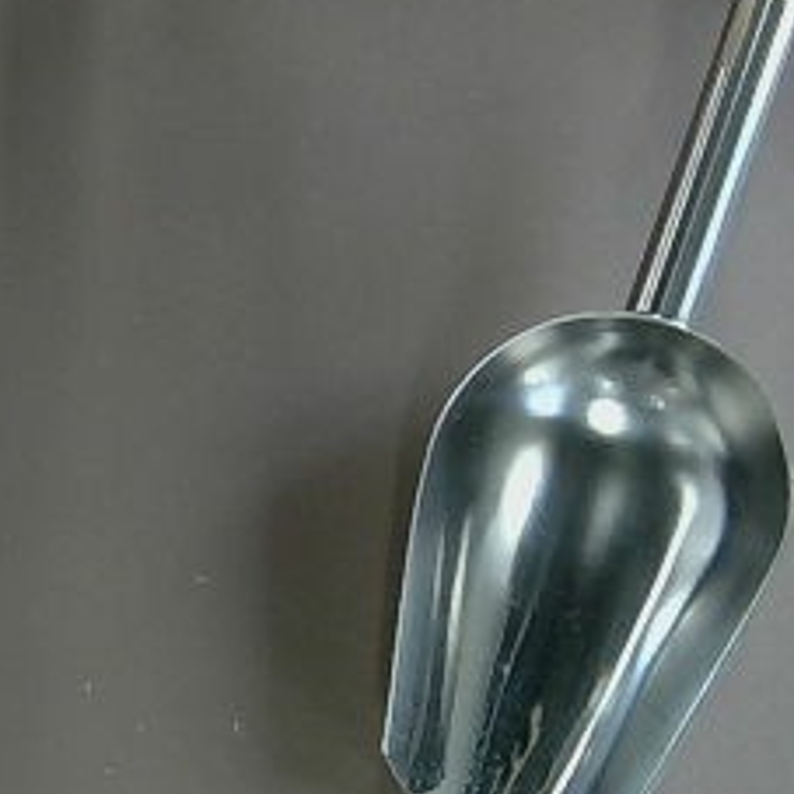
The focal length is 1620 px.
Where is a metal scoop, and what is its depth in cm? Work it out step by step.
Position in the image: (599, 522)
Edge pixels: (495, 350), (787, 476)
Size in pixels = √((787 - 495)² + (476 - 350)²) = 318 px
True size ≈ 8.4 cm
Depth = focal length · true size / size in pixels = 1620 · 8.4 / 318 = 42.8 cm
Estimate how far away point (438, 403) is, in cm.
46.8
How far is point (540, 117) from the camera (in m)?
0.477
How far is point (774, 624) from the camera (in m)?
0.462
